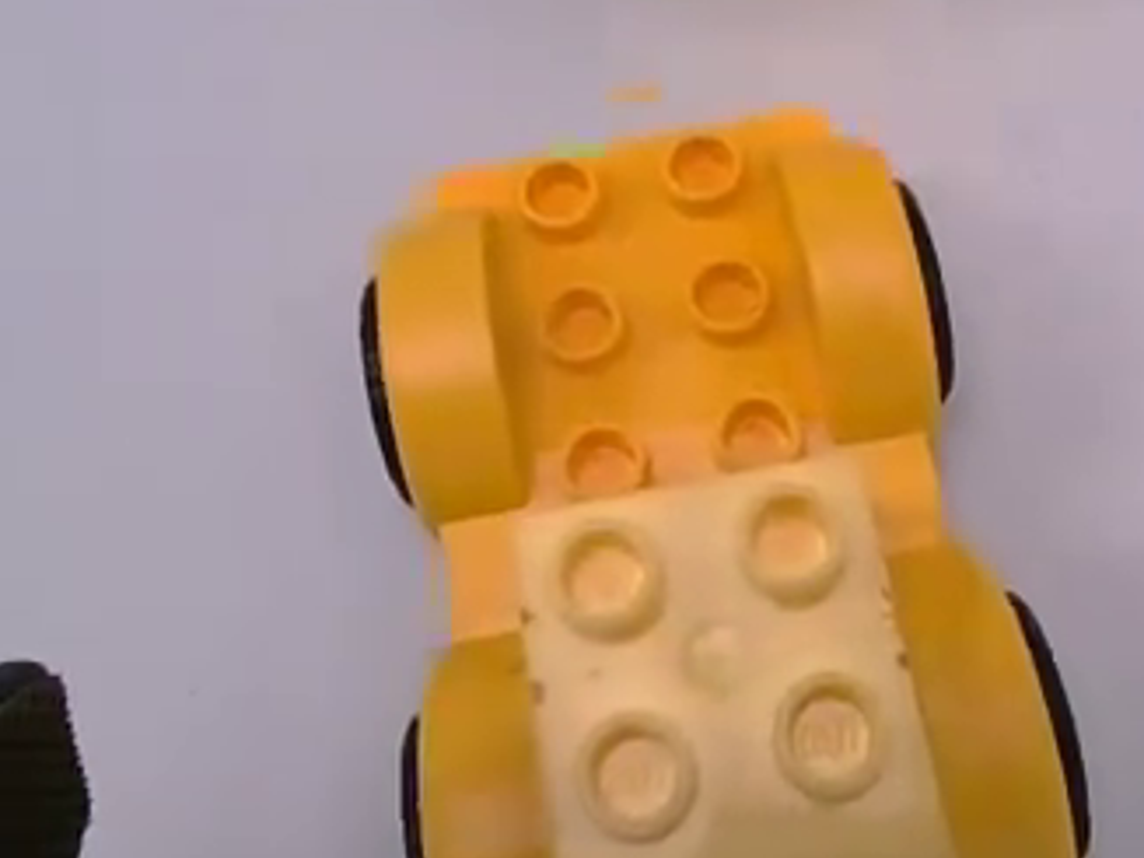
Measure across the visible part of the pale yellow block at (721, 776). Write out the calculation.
True size ≈ 3.1 cm
Opposite edges: (552, 805), (924, 743)
Size in the image = √((924 - 552)² + (805 - 743)²) = 377 px
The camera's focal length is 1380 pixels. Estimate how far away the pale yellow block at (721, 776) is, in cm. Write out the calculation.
Distance from the camera = focal length × true size / size in the image = 1380 × 3.1 / 377 = 11.3 cm
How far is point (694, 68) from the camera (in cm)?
18.9
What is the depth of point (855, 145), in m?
0.152
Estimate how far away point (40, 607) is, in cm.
15.9
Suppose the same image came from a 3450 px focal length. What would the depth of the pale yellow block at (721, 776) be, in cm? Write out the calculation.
Distance from the camera = focal length × true size / size in the image = 3450 × 3.1 / 377 = 28.4 cm
